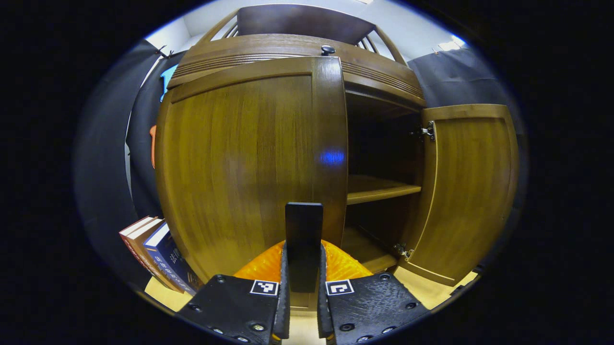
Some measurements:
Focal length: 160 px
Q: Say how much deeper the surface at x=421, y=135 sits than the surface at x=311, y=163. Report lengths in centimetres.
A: 13.7
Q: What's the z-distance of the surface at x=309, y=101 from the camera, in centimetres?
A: 14.2
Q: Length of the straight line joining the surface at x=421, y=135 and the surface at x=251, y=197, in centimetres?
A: 39.7
